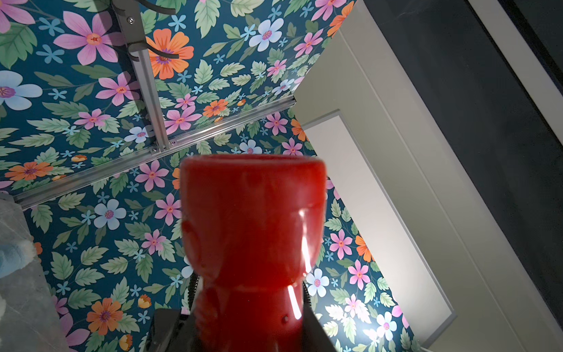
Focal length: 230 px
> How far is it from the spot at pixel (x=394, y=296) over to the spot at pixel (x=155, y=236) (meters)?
0.912 m
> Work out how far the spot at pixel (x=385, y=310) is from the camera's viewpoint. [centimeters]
90.0 cm
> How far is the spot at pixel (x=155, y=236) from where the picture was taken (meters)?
0.687 m
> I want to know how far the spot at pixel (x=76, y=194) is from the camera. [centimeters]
64.0 cm
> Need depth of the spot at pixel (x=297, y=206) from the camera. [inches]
2.6 in
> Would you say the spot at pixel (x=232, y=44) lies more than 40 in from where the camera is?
no
